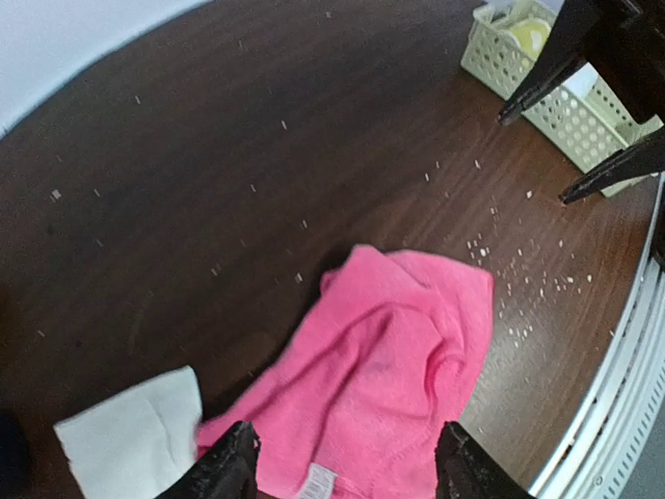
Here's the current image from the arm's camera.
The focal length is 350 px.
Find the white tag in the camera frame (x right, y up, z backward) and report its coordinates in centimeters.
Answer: [-1.4, -14.0, -18.8]
